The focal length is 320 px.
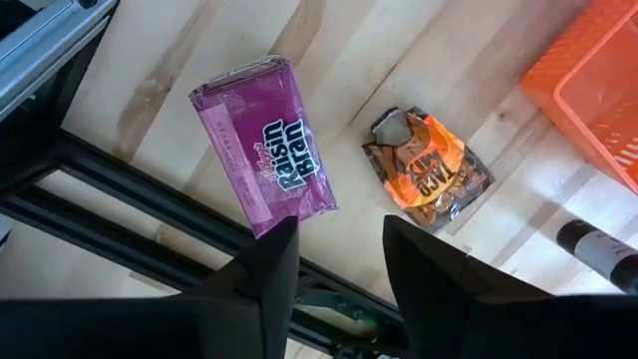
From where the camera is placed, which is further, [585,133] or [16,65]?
[585,133]

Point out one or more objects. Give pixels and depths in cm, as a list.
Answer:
- orange packet (429, 171): 27.7 cm
- purple Raisin Bran box (265, 146): 13.2 cm

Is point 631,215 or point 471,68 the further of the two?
point 631,215

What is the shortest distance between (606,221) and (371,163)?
26.6 cm

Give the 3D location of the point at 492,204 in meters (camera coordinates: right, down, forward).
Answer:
(0.167, 0.026, 0.307)

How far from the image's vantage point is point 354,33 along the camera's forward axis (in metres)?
0.237

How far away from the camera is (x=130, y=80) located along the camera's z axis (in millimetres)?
232

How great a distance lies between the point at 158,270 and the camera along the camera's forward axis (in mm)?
271

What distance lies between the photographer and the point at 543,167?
0.297 m

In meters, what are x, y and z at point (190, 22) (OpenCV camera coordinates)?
(-0.087, -0.107, 0.223)

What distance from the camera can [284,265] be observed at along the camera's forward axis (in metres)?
0.079

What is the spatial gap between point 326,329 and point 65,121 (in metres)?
0.288

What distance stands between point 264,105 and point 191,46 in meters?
0.138

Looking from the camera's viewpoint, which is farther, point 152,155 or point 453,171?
point 453,171

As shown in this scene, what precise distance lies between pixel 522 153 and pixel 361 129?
0.152 meters

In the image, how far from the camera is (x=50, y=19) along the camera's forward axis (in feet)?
0.624

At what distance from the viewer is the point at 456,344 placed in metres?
0.063

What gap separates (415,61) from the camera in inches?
9.81
